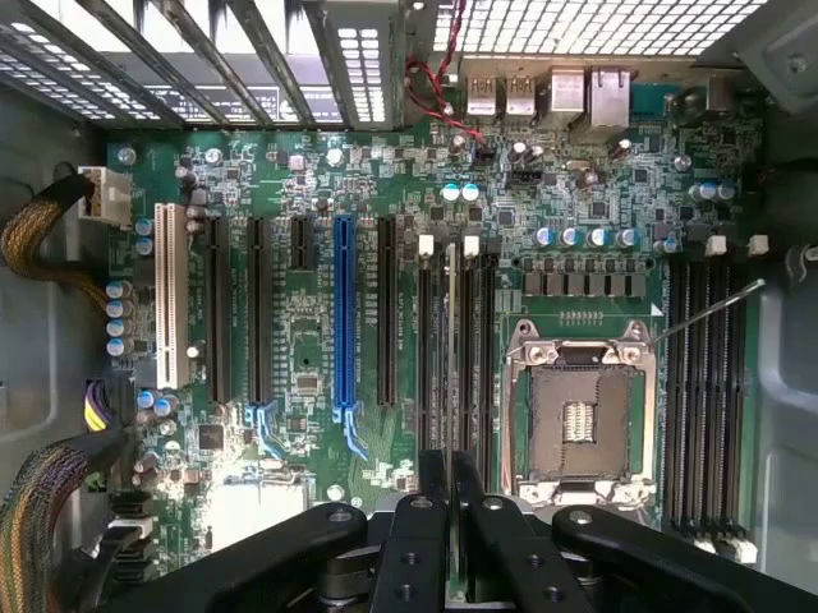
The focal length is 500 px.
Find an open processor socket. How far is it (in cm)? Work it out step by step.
Position in the image: (578, 414)
Edges: (501, 414), (655, 415)
Apparent size = sqrt((655 - 501)^2 + (415 - 414)^2) = 154 px
Real size ≈ 7.7 cm
Depth = focal length * real size / apparent size = 500 * 7.7 / 154 = 25.0 cm
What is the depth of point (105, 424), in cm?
20.5
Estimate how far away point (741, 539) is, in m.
0.241
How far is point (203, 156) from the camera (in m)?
0.242
